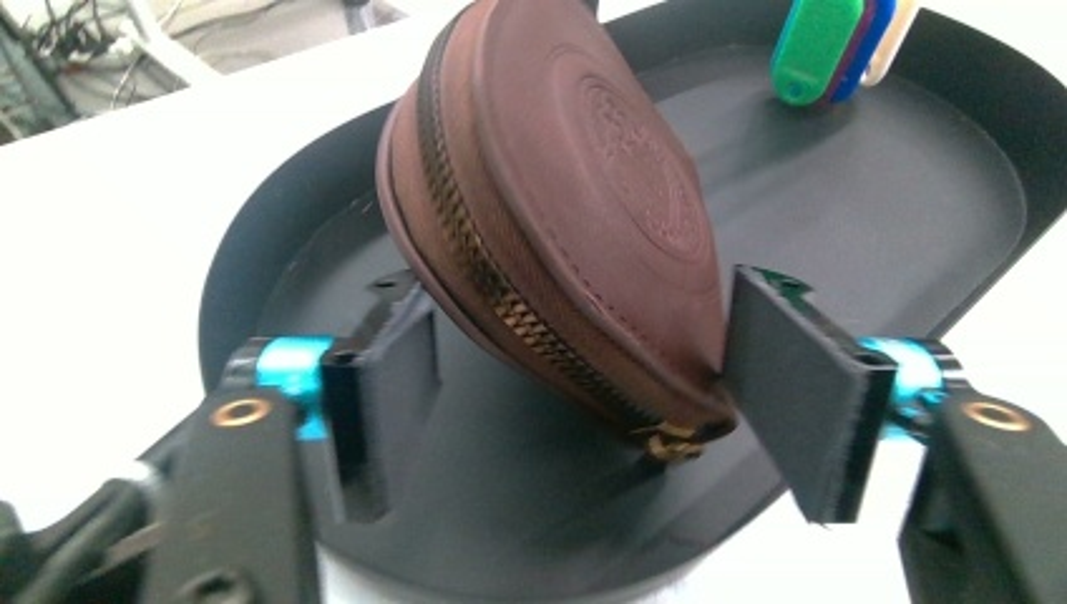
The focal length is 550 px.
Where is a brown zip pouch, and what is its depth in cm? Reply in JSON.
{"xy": [539, 184], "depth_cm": 8.0}
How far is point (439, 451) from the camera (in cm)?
13.7
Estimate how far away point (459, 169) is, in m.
0.077
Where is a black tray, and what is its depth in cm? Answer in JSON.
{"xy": [887, 195], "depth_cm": 19.9}
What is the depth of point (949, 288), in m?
0.173
